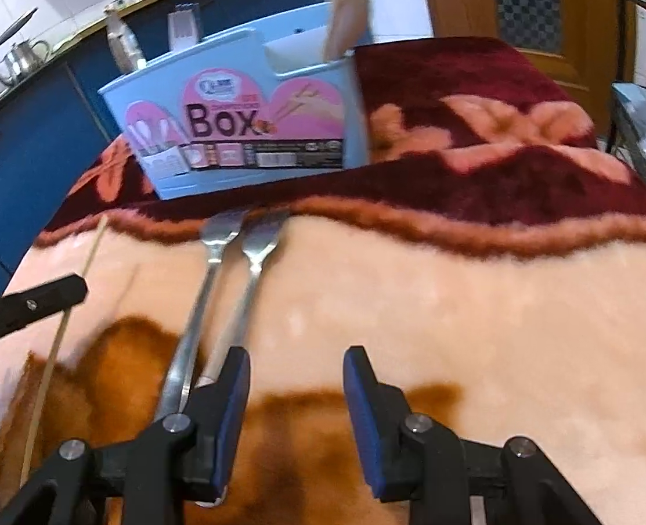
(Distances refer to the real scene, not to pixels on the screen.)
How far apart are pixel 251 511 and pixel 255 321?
9.1cm

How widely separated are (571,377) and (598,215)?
0.104 meters

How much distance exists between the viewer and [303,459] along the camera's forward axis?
0.121m

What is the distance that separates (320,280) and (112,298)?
0.479ft

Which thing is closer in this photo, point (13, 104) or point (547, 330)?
point (547, 330)

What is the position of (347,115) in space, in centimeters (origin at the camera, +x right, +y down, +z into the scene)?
(1.7, -9.6, 21.8)

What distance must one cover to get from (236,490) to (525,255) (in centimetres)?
16.8

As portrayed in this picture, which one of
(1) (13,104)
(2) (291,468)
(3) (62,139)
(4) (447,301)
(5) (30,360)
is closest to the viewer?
(2) (291,468)

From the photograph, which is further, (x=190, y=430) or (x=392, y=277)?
(x=392, y=277)

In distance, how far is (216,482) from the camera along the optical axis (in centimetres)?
6.4

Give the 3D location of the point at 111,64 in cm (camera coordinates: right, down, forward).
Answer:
(-46.8, -45.6, 61.1)

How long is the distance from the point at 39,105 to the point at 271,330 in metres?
0.752

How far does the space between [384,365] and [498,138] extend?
20.3cm

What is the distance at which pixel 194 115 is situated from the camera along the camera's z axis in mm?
222

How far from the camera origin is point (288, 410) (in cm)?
13.7

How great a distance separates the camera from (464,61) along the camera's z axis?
34.0 cm

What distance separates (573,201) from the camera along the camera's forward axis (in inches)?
6.69

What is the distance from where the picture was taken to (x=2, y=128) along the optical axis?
0.459 metres

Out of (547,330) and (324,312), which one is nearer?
(547,330)

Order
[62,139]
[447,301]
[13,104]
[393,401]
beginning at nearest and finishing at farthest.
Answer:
[393,401], [447,301], [13,104], [62,139]

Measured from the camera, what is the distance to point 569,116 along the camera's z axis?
0.755 feet

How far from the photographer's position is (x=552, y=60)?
38.12 inches

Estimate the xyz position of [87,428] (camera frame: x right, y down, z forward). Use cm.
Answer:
(-12.7, 9.1, 14.7)
